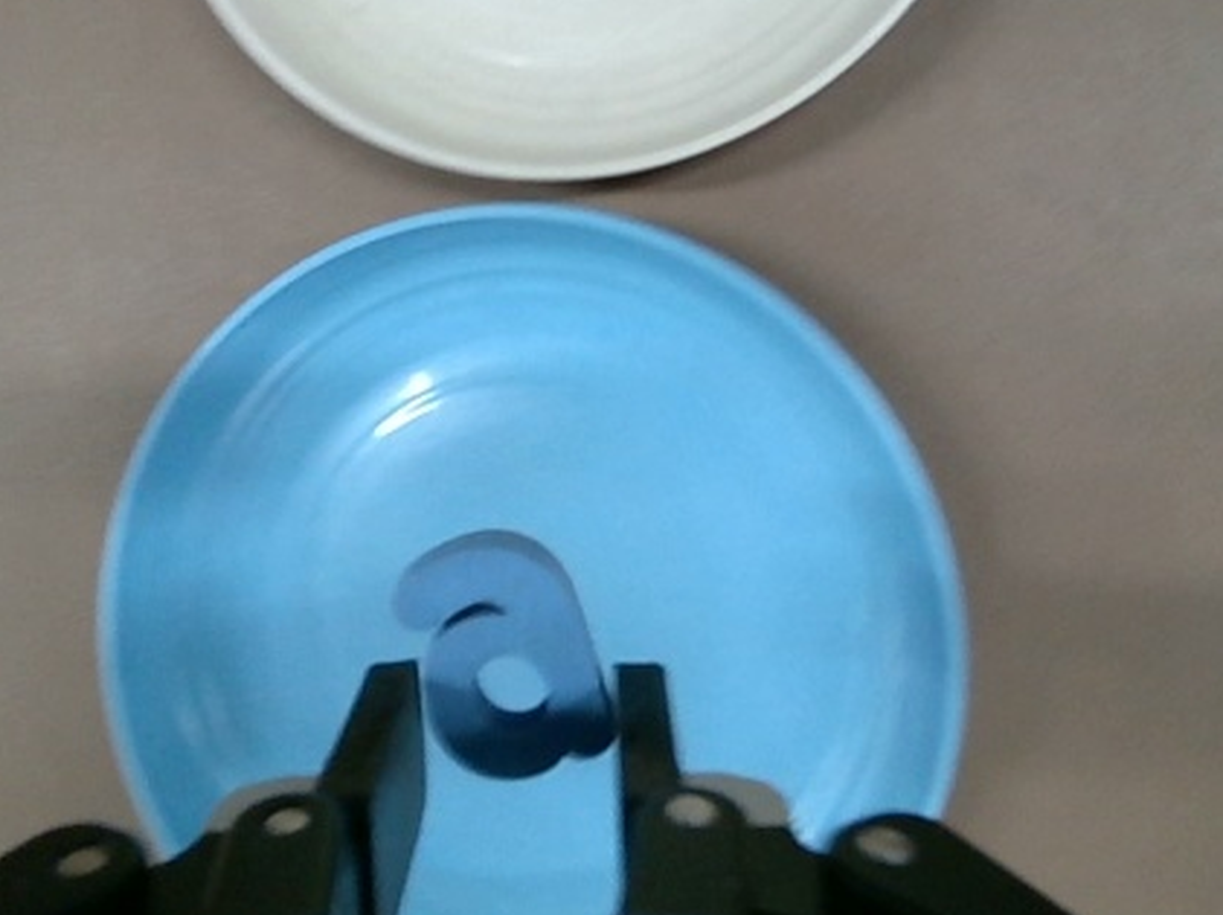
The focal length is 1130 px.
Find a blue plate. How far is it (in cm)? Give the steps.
Pixel: (556, 405)
Opposite edges: (132, 792), (881, 402)
Apparent size = sqrt((881 - 132)^2 + (792 - 402)^2) = 844 px
Real size ≈ 19.5 cm
Depth = focal length * real size / apparent size = 1130 * 19.5 / 844 = 26.1 cm
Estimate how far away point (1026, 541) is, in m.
0.255
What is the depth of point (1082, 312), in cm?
25.2
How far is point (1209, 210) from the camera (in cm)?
24.8
